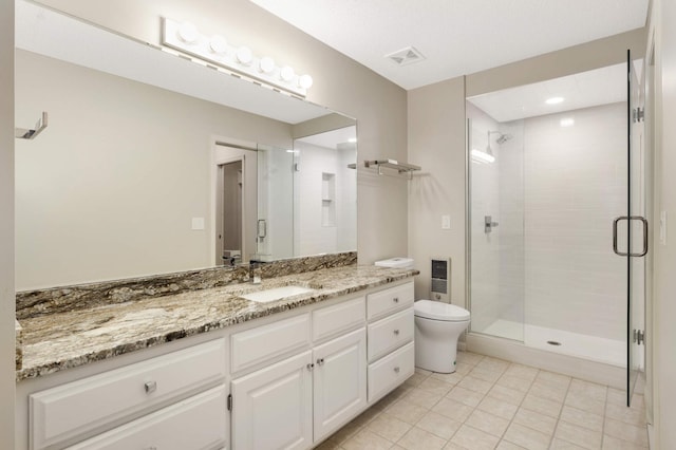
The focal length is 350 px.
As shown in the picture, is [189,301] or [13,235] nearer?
[13,235]

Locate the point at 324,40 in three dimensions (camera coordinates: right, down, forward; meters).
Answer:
(-0.09, -1.31, 2.49)

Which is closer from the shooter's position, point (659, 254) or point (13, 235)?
point (13, 235)

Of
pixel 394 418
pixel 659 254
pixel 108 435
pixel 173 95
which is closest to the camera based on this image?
pixel 108 435

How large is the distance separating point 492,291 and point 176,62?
3.22m

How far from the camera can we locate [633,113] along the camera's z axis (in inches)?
85.0

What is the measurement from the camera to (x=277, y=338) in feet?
4.96

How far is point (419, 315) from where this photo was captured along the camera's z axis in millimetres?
2746

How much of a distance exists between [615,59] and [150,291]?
10.9ft

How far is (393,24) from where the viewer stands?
2.30 m

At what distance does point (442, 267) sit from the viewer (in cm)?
325

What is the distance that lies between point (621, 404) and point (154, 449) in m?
2.73

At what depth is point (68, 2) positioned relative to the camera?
139 centimetres

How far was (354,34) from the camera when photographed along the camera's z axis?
2.41m

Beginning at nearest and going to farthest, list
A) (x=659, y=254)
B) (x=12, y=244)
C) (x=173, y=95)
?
(x=12, y=244)
(x=659, y=254)
(x=173, y=95)

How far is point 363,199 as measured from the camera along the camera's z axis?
9.54 feet

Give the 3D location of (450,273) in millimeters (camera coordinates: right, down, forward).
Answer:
(1030, 440, 3203)

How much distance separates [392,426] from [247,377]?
1111mm

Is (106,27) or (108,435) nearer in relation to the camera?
(108,435)

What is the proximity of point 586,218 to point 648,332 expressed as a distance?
1.60m

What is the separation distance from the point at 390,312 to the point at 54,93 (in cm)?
200

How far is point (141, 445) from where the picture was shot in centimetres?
108

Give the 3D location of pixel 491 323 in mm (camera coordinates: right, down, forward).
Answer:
(1442, 927, 3283)
